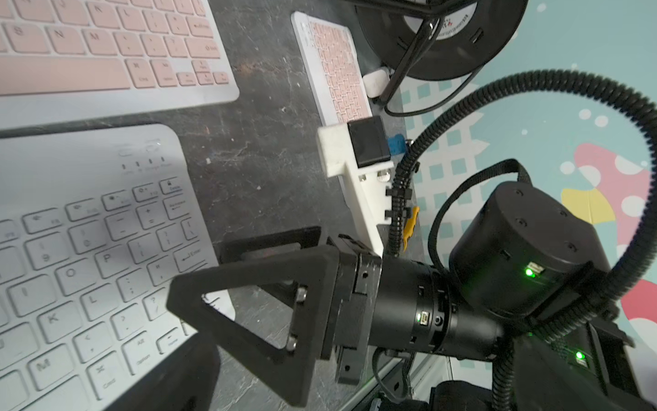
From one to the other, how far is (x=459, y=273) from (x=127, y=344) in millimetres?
202

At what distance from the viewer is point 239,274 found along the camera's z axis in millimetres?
157

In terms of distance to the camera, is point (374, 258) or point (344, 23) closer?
point (374, 258)

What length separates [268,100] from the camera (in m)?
0.323

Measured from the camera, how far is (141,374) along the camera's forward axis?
0.207 m

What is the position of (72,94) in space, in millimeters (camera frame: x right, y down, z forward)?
(-147, -61, 191)

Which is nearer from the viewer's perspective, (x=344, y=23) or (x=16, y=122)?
(x=16, y=122)

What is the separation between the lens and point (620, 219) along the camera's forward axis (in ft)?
1.503

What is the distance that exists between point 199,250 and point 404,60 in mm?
368

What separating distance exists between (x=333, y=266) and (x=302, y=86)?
28.2 cm

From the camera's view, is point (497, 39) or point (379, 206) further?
point (497, 39)

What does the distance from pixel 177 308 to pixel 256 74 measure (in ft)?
0.750

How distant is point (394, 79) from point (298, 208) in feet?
0.863

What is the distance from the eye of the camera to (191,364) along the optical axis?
0.315ft

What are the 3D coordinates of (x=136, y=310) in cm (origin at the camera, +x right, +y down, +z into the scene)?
(-11.6, 5.9, 20.9)

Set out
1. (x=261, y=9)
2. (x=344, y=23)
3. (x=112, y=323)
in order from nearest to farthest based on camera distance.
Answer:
1. (x=112, y=323)
2. (x=261, y=9)
3. (x=344, y=23)

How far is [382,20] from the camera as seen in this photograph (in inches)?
16.58

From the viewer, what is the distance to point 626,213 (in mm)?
453

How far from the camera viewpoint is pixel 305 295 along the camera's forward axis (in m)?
0.151

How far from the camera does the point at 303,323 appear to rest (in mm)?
149

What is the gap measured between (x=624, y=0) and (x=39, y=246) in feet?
2.594

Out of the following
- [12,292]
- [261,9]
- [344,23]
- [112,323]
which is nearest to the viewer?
[12,292]

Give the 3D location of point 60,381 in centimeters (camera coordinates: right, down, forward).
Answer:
(-13.3, 8.2, 18.0)
